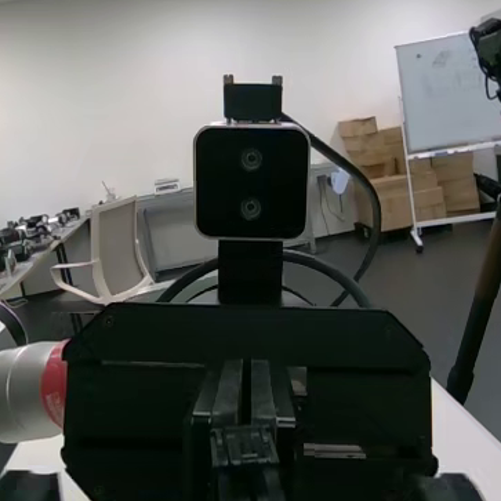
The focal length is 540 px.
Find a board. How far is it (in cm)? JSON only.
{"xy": [442, 91], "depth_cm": 458.4}
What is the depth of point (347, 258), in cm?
464.8
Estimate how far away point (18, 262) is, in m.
3.070
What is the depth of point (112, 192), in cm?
517.1
